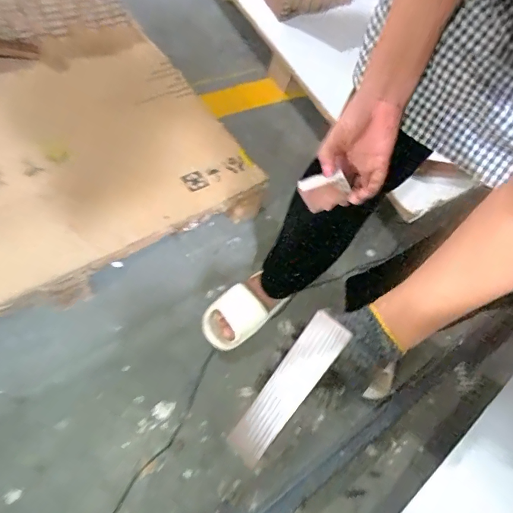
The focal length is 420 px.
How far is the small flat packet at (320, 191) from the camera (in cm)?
52.5
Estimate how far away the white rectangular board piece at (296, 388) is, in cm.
41.8
